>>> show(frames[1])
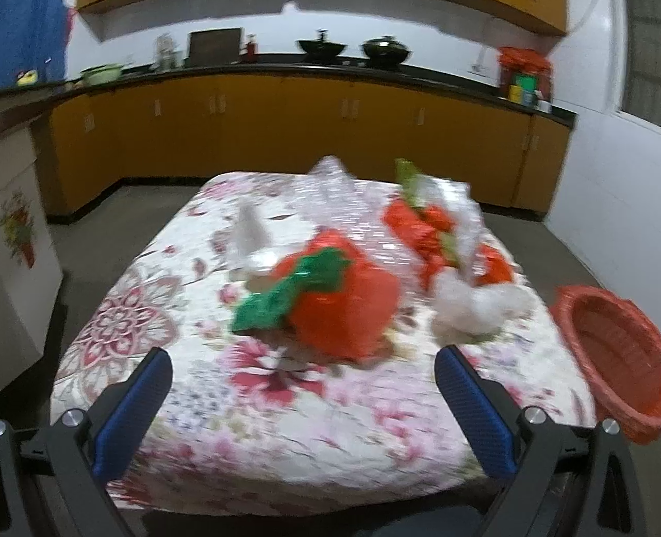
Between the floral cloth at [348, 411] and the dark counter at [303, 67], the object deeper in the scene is the dark counter.
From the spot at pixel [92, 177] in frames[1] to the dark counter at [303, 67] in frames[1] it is 1.41m.
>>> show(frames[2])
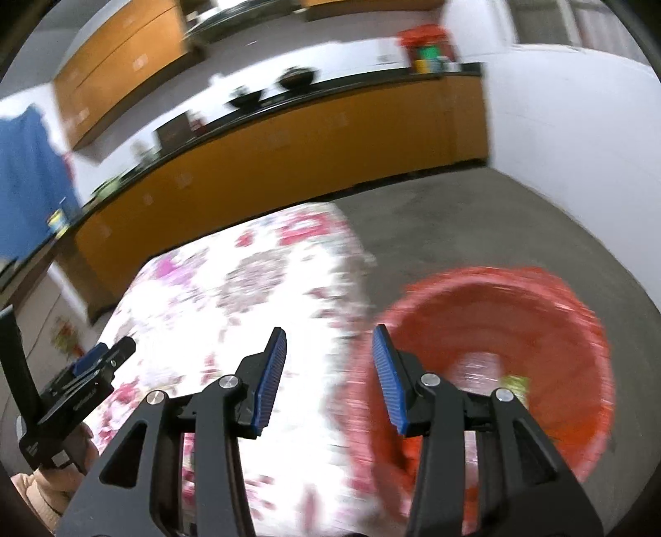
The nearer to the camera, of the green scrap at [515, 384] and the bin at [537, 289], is the bin.
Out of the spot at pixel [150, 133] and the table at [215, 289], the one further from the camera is the spot at pixel [150, 133].
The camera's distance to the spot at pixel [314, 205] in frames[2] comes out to 0.54m.
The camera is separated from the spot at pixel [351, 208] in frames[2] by 1.63m.
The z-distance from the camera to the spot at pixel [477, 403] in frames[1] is 0.08m.
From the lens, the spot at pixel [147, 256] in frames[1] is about 0.37m away.
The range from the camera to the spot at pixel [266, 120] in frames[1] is 1.63m.
